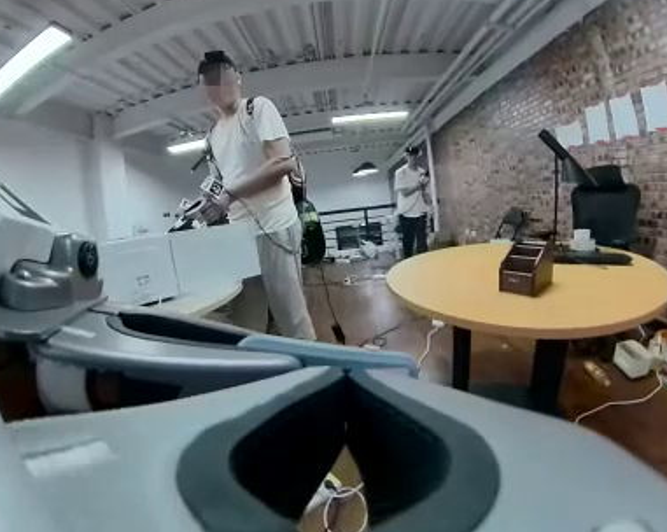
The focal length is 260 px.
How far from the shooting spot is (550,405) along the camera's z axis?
685mm

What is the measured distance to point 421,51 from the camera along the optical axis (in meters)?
2.683

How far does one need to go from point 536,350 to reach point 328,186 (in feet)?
14.565

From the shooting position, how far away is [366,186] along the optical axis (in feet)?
16.068

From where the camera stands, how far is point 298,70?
2840mm

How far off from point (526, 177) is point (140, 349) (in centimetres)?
333.1

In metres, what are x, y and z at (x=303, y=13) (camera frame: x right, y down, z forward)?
(-0.326, -2.445, 1.903)

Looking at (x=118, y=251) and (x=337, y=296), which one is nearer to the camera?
(x=118, y=251)

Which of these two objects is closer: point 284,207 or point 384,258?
point 284,207

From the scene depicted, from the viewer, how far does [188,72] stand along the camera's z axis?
2.587 metres

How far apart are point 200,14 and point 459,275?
2.512m

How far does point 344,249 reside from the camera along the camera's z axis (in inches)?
191.07

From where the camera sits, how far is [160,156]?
423.9 cm

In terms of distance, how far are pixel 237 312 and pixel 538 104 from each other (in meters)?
3.192

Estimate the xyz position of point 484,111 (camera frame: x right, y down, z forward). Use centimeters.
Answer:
(202.6, -205.5, 286.9)

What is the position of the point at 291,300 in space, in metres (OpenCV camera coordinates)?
(-0.212, 0.173, 1.329)

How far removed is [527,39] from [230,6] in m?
2.770

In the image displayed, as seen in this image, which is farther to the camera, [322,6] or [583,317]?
[322,6]

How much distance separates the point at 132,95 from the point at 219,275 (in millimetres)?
3674

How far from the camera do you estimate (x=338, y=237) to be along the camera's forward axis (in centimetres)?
479.3

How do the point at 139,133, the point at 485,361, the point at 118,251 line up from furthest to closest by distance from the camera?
the point at 139,133, the point at 485,361, the point at 118,251

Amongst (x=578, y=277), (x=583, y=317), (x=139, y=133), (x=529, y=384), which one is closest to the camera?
(x=583, y=317)

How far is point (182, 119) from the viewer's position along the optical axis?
11.532ft
